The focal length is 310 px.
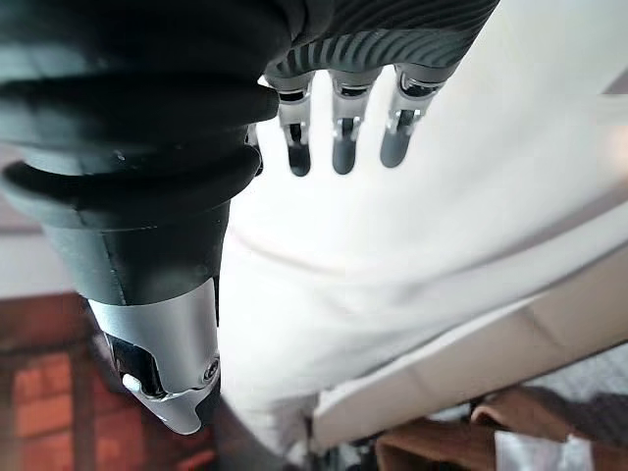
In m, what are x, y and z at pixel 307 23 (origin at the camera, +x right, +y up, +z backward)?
(0.001, 0.047, -0.066)

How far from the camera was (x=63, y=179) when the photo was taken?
5.0cm

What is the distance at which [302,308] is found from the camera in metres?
0.450

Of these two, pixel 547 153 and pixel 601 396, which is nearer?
pixel 547 153

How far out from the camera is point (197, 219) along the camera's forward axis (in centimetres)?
6.1

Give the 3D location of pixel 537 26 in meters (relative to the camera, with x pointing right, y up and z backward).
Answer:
(0.164, 0.153, -0.215)

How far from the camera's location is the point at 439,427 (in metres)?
0.580

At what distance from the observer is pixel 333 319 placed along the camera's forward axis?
424mm

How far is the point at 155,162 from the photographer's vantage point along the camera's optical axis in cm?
5.1

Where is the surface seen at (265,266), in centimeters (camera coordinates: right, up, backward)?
(-5.6, -3.0, -49.4)

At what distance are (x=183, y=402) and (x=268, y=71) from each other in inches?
4.07

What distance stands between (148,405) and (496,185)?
0.952 feet

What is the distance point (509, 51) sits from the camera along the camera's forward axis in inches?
9.00

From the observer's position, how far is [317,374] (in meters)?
0.531

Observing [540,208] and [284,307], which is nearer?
[540,208]

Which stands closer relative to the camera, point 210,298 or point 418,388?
point 210,298

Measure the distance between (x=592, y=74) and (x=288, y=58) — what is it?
0.785 feet

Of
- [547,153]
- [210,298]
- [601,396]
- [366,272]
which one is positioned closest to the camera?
[210,298]

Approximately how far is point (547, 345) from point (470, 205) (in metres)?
0.245

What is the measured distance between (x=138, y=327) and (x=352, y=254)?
12.33 inches

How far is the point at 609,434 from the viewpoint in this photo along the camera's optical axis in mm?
496

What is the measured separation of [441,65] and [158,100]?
0.323 feet

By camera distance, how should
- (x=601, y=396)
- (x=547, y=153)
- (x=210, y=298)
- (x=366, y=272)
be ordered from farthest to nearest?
1. (x=601, y=396)
2. (x=366, y=272)
3. (x=547, y=153)
4. (x=210, y=298)
